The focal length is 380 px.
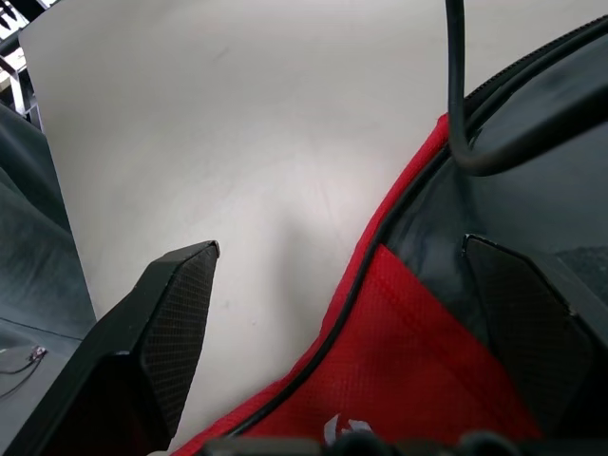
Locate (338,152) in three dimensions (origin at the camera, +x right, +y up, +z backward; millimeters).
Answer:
(16, 30, -151)

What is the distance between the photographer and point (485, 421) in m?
0.088

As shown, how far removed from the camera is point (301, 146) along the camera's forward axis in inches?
6.26

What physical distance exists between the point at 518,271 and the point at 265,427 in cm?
7.5

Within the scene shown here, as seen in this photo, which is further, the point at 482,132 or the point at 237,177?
the point at 237,177

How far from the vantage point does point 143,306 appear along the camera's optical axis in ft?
0.220

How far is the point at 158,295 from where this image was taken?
69 millimetres

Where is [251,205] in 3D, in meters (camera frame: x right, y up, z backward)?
(-0.019, 0.009, -0.153)

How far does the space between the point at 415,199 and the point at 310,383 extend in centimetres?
6.3

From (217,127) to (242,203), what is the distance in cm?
5.1

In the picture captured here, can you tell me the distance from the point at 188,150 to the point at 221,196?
3.7 cm

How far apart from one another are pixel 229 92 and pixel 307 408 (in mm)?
155

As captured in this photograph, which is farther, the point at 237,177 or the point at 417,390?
the point at 237,177

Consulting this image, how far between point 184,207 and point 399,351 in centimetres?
10.8

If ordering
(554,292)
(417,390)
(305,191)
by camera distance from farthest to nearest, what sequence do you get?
(305,191) → (417,390) → (554,292)

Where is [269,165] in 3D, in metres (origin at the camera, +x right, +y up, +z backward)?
(-0.013, 0.026, -0.160)

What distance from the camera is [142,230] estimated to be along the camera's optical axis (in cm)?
16.4

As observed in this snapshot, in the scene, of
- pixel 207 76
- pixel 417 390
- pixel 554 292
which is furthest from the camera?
pixel 207 76

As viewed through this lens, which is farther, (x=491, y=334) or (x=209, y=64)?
(x=209, y=64)

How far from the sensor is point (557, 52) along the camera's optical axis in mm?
128

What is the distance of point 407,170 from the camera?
12.2cm

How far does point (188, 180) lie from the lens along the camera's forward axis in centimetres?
17.0

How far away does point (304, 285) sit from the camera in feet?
0.413
